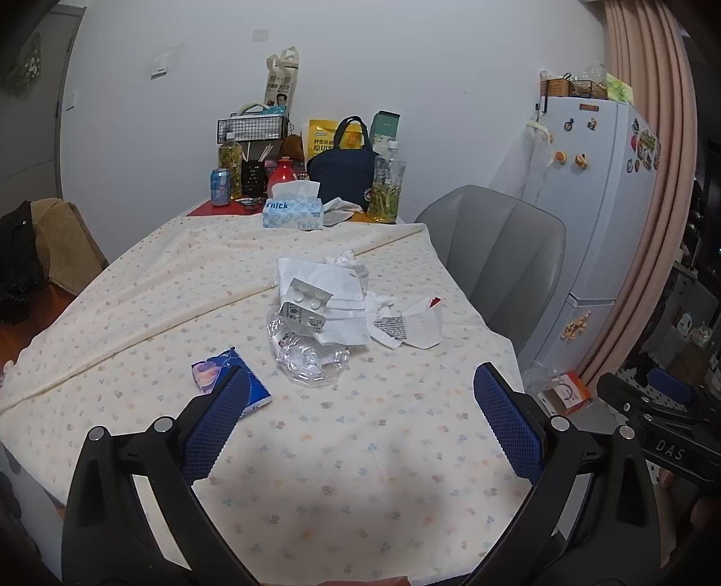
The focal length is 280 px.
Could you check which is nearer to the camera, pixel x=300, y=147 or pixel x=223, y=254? pixel x=223, y=254
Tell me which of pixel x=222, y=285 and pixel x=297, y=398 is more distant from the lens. pixel x=222, y=285
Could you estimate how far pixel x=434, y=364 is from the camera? roughly 29.6 cm
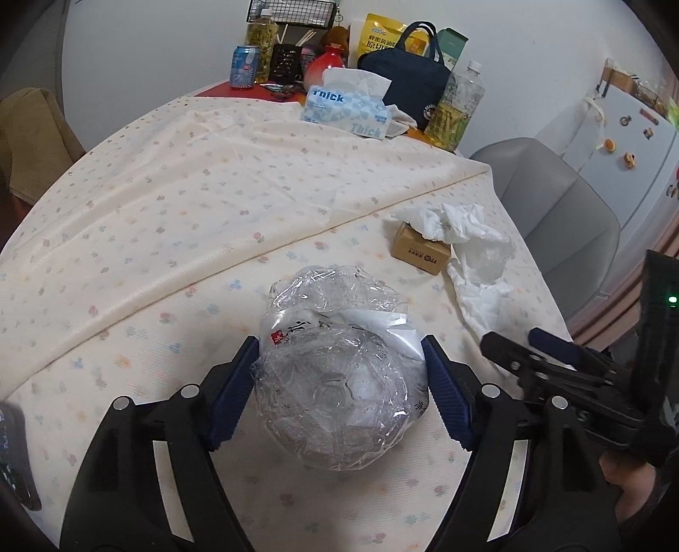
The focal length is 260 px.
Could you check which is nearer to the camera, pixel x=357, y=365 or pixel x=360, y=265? pixel x=357, y=365
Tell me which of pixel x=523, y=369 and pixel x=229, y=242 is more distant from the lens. pixel x=229, y=242
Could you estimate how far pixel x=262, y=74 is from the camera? roughly 53.8 cm
